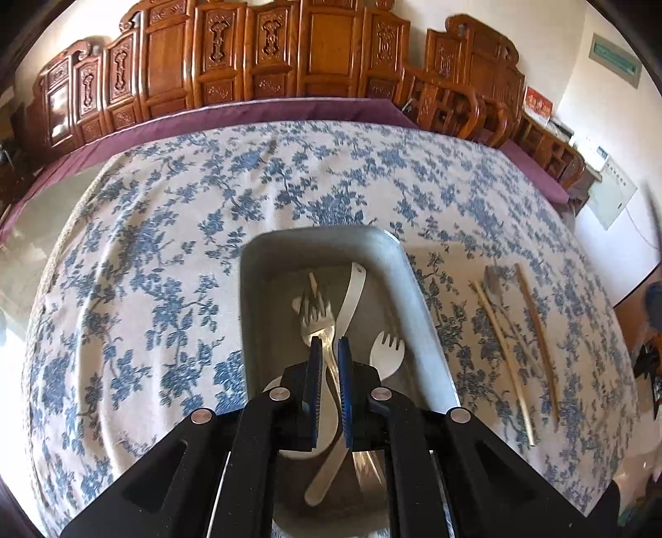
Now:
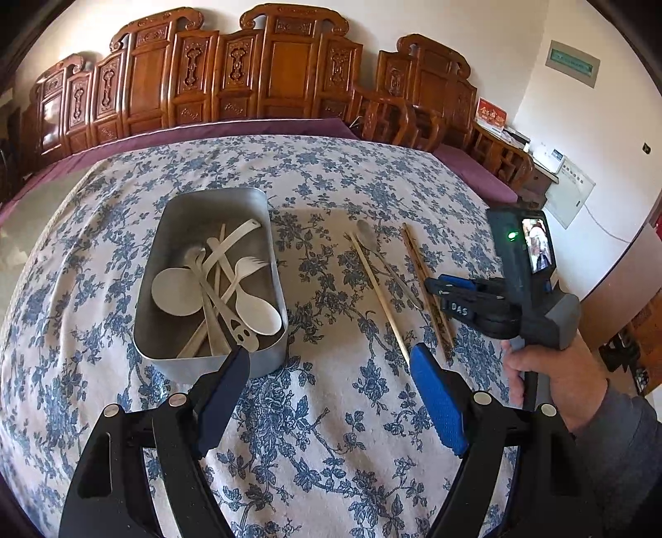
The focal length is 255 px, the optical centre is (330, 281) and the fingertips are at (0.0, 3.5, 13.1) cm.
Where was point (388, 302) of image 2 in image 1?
[517, 375]
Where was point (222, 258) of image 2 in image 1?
[340, 338]
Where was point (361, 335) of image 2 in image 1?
[498, 420]
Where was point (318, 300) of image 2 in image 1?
[460, 385]
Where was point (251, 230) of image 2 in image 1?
[363, 287]
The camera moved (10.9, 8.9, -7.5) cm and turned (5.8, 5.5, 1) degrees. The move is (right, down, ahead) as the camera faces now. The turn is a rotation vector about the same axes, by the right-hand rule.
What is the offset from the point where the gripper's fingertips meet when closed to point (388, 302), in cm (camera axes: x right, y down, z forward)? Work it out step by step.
In image 1: (517, 375)
Lens distortion: too large to triangulate
Depth ≈ 27.9 cm
Right of the camera = (x - centre x) · depth / focal length = (388 - 330) · 27.9 / 255 = 6.3 cm
Down from the camera = (y - centre y) · depth / focal length = (302 - 281) · 27.9 / 255 = 2.3 cm
Offset = (right, down, depth) - fingertips = (6.3, 2.3, 27.9) - (0.0, 3.5, 13.1) = (6.3, -1.2, 14.8) cm
If I closed now, would that point be between the fingertips? no
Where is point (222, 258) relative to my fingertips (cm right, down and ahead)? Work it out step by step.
In image 1: (340, 338)
Lens distortion: small
With the camera's turn undone = (340, 338) rotated by (-5.8, -5.5, -1) degrees = (317, 366)
Parallax in y = 366 - 258 = 108 px
Pixels from centre = 366 - 281 = 85 px
Depth = (focal length · move down - pixels from centre · move ahead) / parallax = (255 · 8.9 - 85 · (-7.5)) / 108 = (2269.5 - (-637.5)) / 108 = 2907 / 108 = 26.9 cm
Right of the camera ≈ -12.2 cm
Down from the camera ≈ -2.7 cm
Offset = (right, down, depth) - fingertips = (-12.2, -2.7, 26.9) - (0.0, 3.5, 13.1) = (-12.2, -6.2, 13.8) cm
If I closed now, would that point be between the fingertips? no
